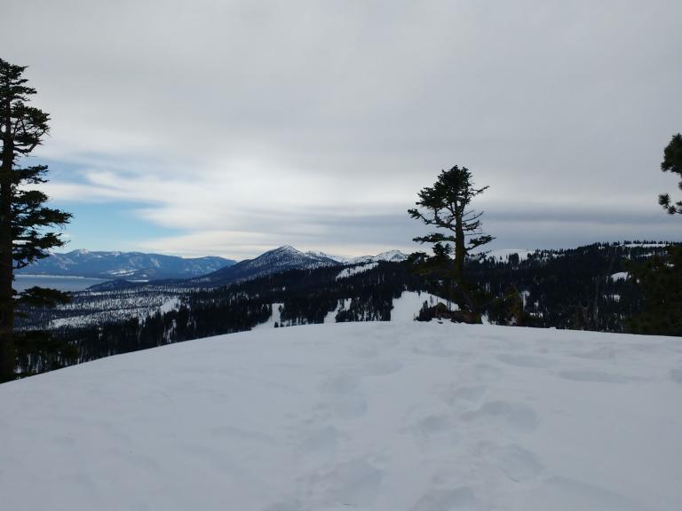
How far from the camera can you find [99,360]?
8.07 meters

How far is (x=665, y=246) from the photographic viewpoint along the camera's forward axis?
11783 mm

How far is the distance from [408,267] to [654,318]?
1133 centimetres

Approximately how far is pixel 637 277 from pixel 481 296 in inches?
311

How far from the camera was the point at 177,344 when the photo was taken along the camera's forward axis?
8.78 m

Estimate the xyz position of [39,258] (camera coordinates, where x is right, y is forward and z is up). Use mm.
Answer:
(-13293, 16051, -140)

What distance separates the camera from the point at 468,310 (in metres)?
19.7

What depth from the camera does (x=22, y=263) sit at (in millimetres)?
14853

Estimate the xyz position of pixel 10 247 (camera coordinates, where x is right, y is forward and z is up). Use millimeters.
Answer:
(-12880, 14152, 293)

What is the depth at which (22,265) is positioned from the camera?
14791mm

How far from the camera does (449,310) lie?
1913cm

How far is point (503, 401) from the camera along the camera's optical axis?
16.1 feet

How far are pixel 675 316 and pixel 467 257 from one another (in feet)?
32.2

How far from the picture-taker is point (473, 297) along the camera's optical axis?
19925mm

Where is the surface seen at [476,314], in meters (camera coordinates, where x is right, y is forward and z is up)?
(6.93, 18.89, -3.01)
